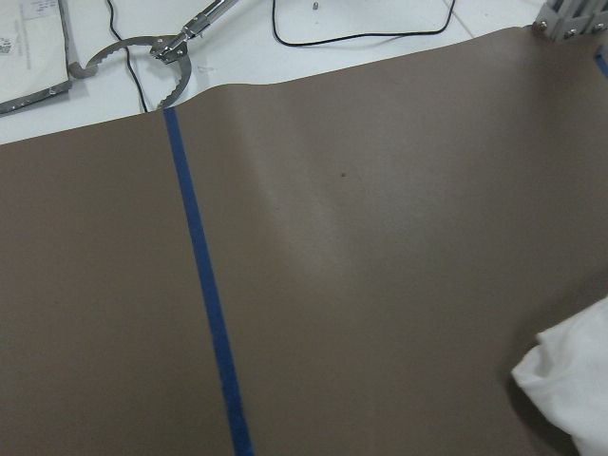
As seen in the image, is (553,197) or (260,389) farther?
(553,197)

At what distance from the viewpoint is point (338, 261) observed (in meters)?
0.313

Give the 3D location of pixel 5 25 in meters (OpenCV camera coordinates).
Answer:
(-0.413, -0.284, 0.604)

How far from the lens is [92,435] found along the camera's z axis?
256mm

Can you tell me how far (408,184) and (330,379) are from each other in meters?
0.162

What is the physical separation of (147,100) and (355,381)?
42.8cm

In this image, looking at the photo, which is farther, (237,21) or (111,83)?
(237,21)

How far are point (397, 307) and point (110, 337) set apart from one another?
18.9cm

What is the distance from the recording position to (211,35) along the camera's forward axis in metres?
0.600

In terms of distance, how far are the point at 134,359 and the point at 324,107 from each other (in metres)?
0.252

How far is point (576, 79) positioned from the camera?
408mm

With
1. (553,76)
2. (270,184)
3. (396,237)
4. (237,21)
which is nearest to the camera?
(396,237)

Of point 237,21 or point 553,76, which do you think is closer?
point 553,76

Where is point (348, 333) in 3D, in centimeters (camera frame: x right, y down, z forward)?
(2.8, 6.7, 28.7)

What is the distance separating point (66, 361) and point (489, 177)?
1.083 feet

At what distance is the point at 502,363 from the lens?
277mm

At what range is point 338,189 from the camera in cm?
34.4

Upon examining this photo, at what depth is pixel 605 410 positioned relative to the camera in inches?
10.25

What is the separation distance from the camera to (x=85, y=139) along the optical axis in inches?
14.54

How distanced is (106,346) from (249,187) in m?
0.149

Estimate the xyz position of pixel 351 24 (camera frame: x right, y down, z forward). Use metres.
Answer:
(0.065, -0.289, 0.618)

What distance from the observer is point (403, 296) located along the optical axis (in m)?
0.300

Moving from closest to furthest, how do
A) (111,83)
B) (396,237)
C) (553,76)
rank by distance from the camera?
1. (396,237)
2. (553,76)
3. (111,83)
